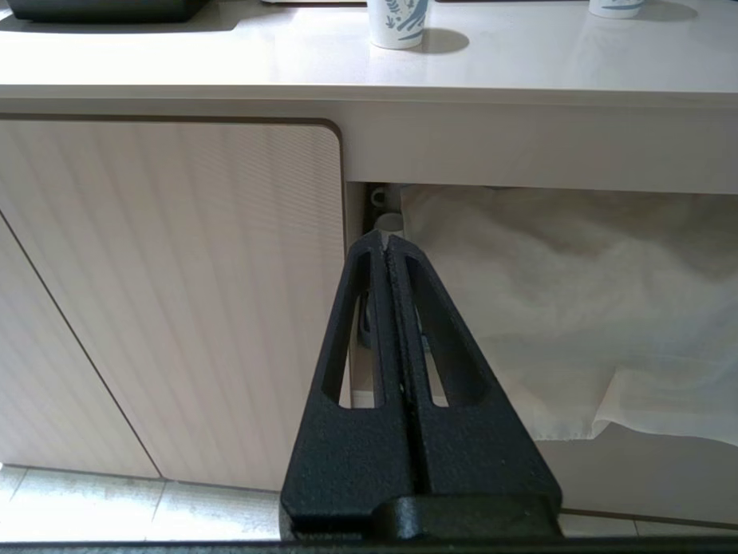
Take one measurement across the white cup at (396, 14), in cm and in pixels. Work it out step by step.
Physical size ~ 5.5 cm
Opposite edges: (369, 14), (425, 14)
Size in the image = 425 - 369 = 56 px
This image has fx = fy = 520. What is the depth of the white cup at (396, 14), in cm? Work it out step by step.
Distance from the camera = focal length * physical size / size in the image = 520 * 5.5 / 56 = 51.1 cm
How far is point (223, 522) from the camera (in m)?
1.060
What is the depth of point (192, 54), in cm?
53.4
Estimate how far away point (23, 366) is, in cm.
84.5
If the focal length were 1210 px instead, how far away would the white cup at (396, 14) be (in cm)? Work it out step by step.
Distance from the camera = focal length * physical size / size in the image = 1210 * 5.5 / 56 = 118.8 cm
